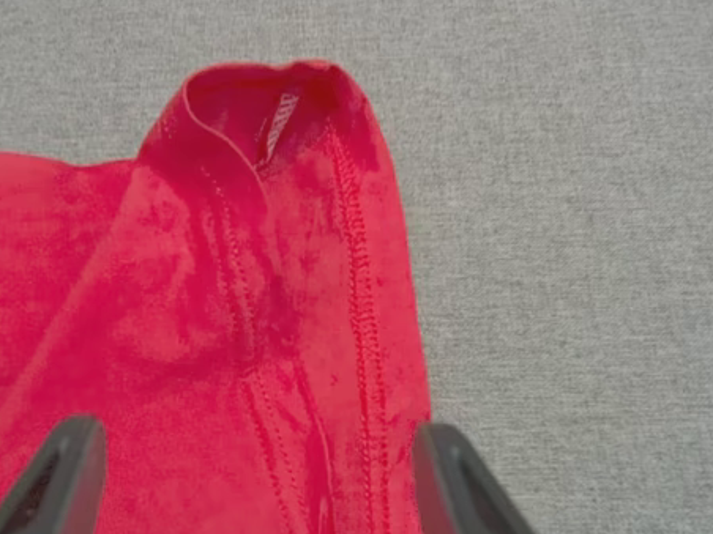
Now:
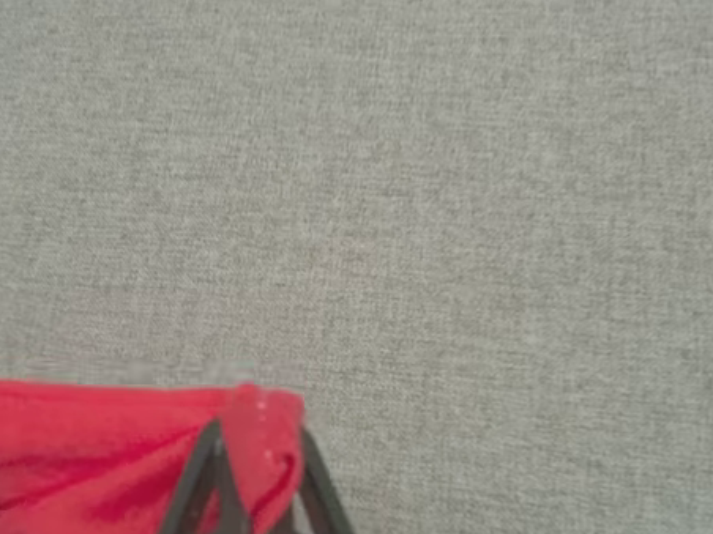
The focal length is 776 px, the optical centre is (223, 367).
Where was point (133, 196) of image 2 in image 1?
[118, 137]
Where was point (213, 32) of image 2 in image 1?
[165, 11]
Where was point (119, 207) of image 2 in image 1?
[107, 146]
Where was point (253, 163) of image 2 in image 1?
hidden
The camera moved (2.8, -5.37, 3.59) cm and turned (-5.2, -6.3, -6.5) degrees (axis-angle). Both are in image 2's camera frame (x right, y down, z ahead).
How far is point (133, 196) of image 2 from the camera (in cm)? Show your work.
In image 1: (118, 137)
Lens distortion: small
Without the rotation = (118, 137) rotated by (5.2, 6.3, 6.5) degrees = (233, 54)
Shift in y = 54 - 196 = -142 px
Pixels from centre = 54 - 367 = -313 px
Depth = (focal length × move down - pixels from centre × move ahead) / shift = (776 × (-5.37) - (-313) × 3.59) / (-142) = (-4167.12 - (-1123.67)) / (-142) = -3043.45 / (-142) = 21.4 cm
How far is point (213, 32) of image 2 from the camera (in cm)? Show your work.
In image 1: (165, 11)
Lens distortion: small
Without the rotation = (165, 11) rotated by (5.2, 6.3, 6.5) degrees = (296, -78)
Shift in y = -78 - 32 = -110 px
Pixels from centre = -78 - 367 = -445 px
Depth = (focal length × move down - pixels from centre × move ahead) / shift = (776 × (-5.37) - (-445) × 3.59) / (-110) = (-4167.12 - (-1597.55)) / (-110) = -2569.57 / (-110) = 23.4 cm
